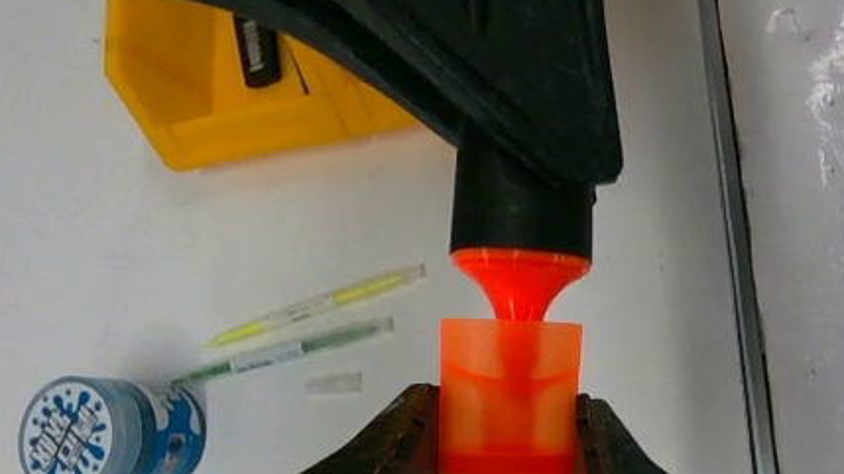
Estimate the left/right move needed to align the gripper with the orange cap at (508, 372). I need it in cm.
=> 0.1 cm to the right.
